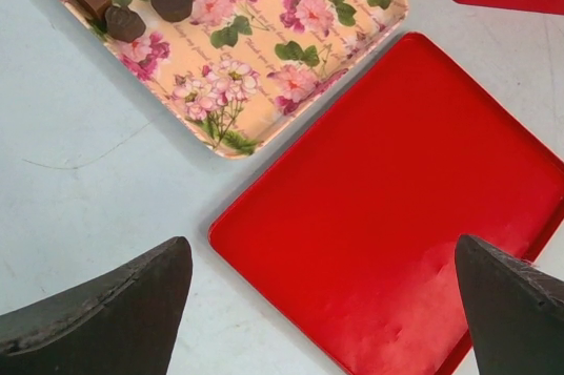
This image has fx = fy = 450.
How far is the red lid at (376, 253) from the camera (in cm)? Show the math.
Real size ≈ 24.9 cm
Edges: (304, 332), (507, 112)
Apparent size = √((507 − 304)² + (332 − 112)²) = 299 px
Distance from the camera = focal length × real size ÷ apparent size = 450 × 24.9 ÷ 299 = 37.5 cm
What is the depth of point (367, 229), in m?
0.349
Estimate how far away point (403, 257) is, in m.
0.349
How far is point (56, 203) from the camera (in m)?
0.317
